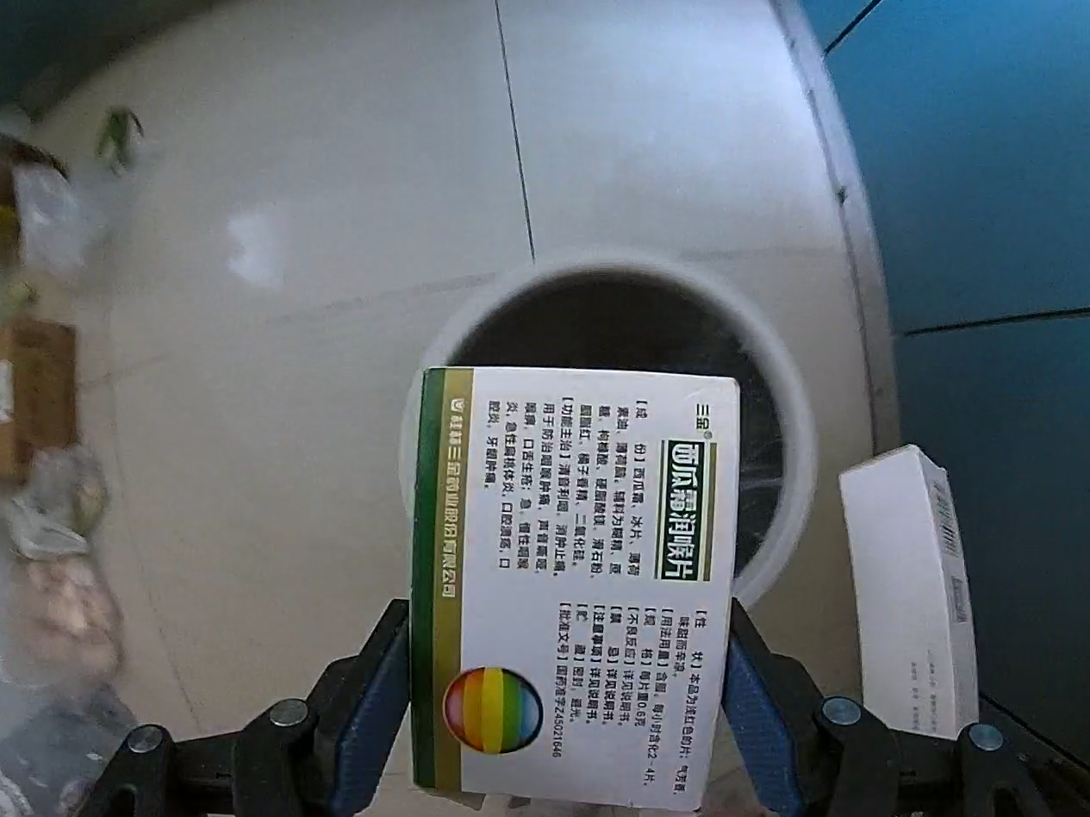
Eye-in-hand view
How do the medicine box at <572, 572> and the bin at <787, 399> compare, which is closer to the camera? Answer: The medicine box
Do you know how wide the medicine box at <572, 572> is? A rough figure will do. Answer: Around 0.06 metres
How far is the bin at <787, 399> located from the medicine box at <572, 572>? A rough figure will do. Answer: Around 0.26 metres
